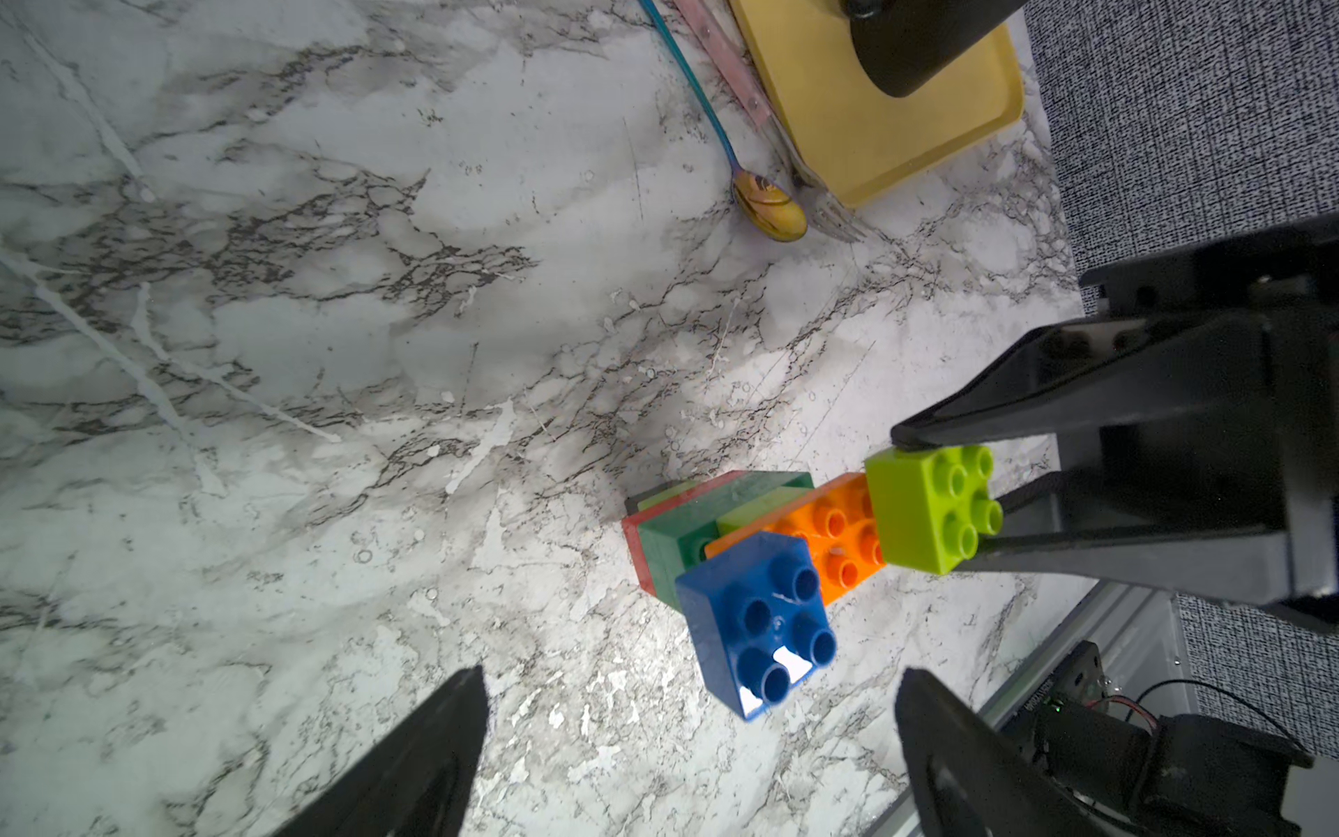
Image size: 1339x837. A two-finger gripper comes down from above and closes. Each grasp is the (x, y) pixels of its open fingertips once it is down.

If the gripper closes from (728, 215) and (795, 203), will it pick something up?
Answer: Yes

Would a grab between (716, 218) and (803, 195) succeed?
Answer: Yes

